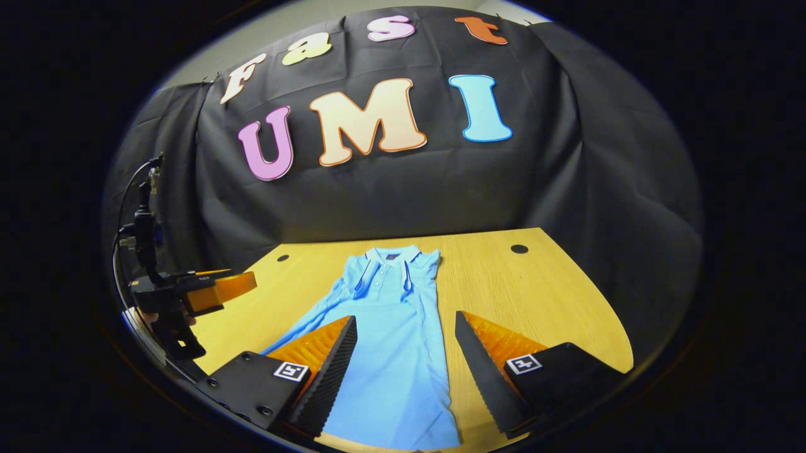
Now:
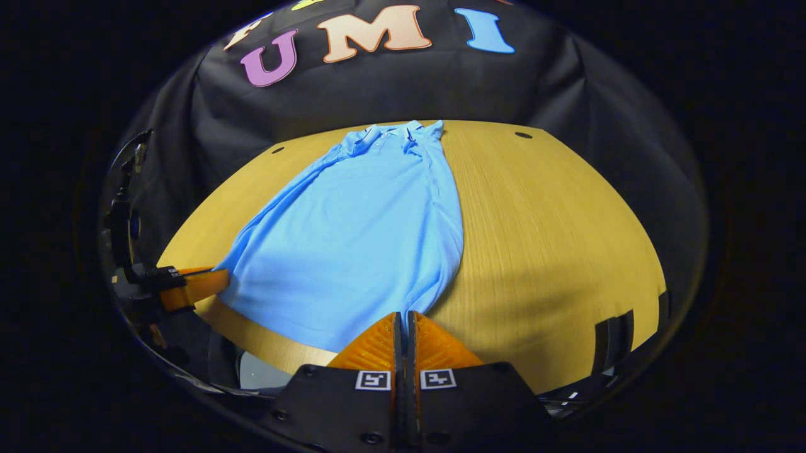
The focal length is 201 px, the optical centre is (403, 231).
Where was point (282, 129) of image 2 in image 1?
[287, 234]
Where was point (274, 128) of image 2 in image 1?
[279, 230]
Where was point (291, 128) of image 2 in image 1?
[295, 233]
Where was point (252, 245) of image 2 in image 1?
hidden
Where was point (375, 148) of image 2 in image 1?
[374, 289]
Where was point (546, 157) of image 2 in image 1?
[540, 282]
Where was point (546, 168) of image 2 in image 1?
[537, 302]
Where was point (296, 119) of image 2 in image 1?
[299, 226]
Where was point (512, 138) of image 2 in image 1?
[509, 259]
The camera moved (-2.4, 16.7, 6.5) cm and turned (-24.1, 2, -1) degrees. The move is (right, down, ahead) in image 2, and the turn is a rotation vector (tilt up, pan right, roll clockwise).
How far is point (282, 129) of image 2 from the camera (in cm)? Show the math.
Match in image 1: (287, 234)
Lens distortion: too large to triangulate
Depth ≈ 61.1 cm
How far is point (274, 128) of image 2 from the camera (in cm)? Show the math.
Match in image 1: (279, 230)
Lens distortion: too large to triangulate
Depth ≈ 59.1 cm
